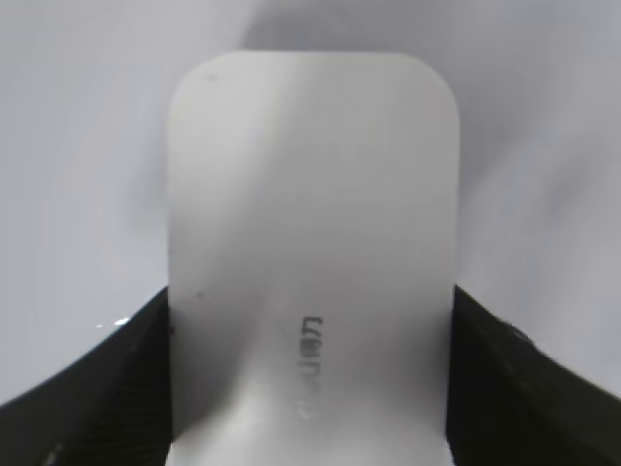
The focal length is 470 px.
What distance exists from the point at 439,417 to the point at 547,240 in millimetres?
124

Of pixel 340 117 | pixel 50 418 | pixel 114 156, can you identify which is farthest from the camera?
pixel 114 156

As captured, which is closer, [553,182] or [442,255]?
[442,255]

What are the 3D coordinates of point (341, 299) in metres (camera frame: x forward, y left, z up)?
(0.099, -0.006, -0.017)

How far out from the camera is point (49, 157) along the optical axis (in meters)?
0.18

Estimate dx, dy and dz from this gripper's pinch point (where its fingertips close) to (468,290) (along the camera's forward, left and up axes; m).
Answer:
(0.080, -0.067, -0.006)

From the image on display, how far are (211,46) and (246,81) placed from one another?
0.09 meters

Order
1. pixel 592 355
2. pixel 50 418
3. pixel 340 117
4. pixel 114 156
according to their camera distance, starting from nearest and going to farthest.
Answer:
pixel 50 418, pixel 340 117, pixel 114 156, pixel 592 355

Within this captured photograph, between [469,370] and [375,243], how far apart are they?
0.099 ft

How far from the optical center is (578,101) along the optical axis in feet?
0.61

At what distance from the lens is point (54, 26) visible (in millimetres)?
171

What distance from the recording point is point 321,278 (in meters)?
0.10

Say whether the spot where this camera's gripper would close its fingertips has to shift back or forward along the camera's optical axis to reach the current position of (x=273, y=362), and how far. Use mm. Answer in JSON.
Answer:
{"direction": "back", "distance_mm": 21}

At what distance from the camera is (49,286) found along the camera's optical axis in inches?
7.53

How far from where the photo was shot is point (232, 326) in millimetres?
99

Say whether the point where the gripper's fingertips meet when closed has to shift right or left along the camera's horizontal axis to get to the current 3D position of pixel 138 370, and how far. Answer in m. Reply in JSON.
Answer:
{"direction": "left", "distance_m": 0.029}

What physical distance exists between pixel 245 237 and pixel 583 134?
157mm

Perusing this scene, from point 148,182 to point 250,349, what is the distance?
10.7 centimetres

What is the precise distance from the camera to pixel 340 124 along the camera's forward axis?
9.6 centimetres

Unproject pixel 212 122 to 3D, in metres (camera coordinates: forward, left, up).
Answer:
(0.096, 0.020, 0.019)

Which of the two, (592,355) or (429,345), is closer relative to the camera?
(429,345)

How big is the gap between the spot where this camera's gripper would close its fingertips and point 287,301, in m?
0.02

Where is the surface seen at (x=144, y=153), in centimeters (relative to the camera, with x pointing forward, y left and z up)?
(18.3, 6.4, 2.3)

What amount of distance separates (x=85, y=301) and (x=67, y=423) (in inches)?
5.53

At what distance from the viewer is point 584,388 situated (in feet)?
0.24

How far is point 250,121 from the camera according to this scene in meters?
0.10
